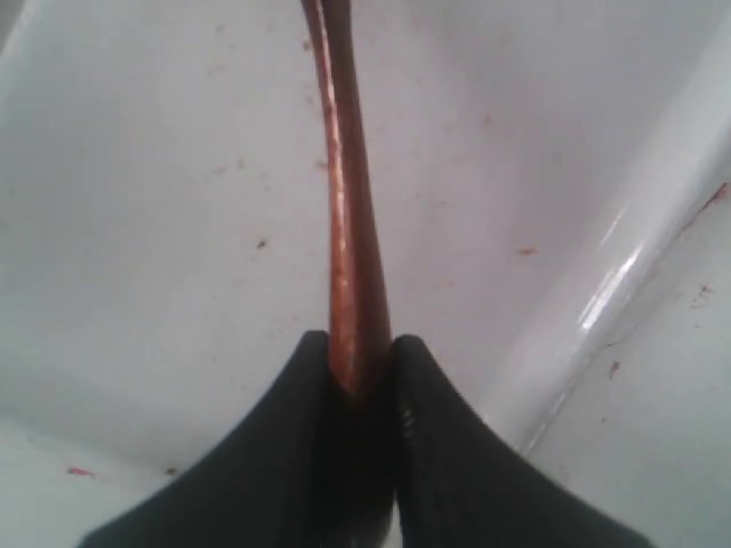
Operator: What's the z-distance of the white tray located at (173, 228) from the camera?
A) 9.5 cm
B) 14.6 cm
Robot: B
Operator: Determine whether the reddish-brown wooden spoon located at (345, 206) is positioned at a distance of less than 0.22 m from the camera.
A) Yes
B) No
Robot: A
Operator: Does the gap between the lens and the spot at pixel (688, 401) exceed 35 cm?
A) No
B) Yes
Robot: A
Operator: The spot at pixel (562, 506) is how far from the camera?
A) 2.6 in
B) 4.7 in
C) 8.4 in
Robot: A
